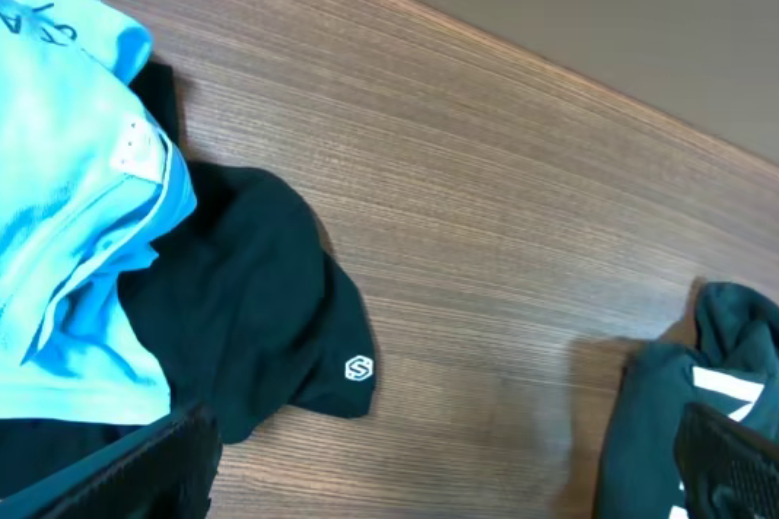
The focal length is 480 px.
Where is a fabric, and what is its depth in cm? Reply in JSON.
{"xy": [89, 188], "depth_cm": 21.9}
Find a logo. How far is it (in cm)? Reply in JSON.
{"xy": [358, 368], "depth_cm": 31.3}
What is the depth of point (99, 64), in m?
0.230
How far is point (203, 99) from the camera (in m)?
0.324
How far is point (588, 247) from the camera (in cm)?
41.4
